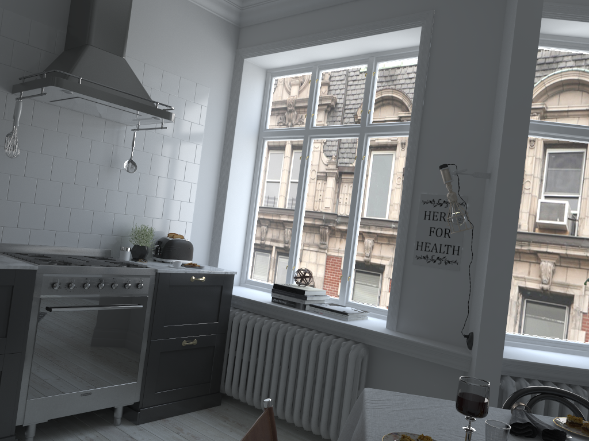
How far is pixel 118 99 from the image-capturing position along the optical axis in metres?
3.14

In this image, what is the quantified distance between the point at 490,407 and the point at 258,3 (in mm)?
3675

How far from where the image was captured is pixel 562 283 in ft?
10.8

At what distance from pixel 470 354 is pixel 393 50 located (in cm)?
232

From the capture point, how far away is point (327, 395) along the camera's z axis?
3.32m

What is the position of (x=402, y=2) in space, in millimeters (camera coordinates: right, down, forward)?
(749, -1507, 3523)

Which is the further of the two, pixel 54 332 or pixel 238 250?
pixel 238 250

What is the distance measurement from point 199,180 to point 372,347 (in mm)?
2039

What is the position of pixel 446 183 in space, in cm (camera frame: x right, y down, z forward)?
(86, -21, 291)

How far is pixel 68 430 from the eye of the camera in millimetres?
3159

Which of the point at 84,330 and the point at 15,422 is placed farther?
the point at 84,330

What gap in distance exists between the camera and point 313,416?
336 cm

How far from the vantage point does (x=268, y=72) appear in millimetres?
4753

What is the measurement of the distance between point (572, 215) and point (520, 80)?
1.10m

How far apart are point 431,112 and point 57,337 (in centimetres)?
266

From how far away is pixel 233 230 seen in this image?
4603 millimetres

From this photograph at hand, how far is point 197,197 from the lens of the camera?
4.38m

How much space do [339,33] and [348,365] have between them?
2412 mm

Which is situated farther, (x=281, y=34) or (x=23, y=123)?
(x=281, y=34)

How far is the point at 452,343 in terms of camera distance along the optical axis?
10.1 ft

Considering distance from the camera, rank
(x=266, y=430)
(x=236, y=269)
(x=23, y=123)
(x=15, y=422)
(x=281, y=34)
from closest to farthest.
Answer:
1. (x=266, y=430)
2. (x=15, y=422)
3. (x=23, y=123)
4. (x=281, y=34)
5. (x=236, y=269)

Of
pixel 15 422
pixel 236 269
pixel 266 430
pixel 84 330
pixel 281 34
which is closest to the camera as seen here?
pixel 266 430

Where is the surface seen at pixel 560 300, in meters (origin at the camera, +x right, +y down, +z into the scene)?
(1.72, 0.51, 3.30)
